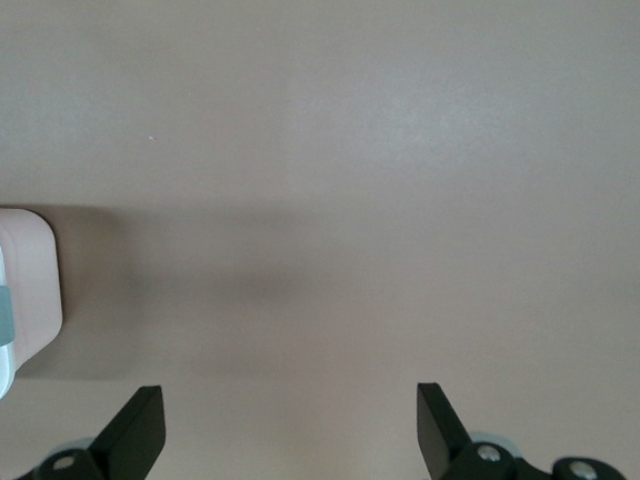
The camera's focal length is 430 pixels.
- Can you tell if the spot at <98, 409> is more than 18 inches away from the camera?
- yep
- the camera and the spot at <221, 319> more than 30 inches apart?
- nope
- What distance separates the spot at <399, 180> from the spot at <71, 463>, in inches?
- Around 19.4 inches, point to point.
- What's the z-distance of the spot at <71, 463> from the camera, in inches?
- The spot at <71, 463> sits about 4.1 inches away.
- Taking depth into account, what's the distance between the spot at <597, 370> and the spot at <98, 409>, in inches?
- Around 28.1 inches, point to point.
- From where this photo was taken, how far away is the spot at <399, 180>, in inches?
- It's roughly 21.6 inches from the lens.
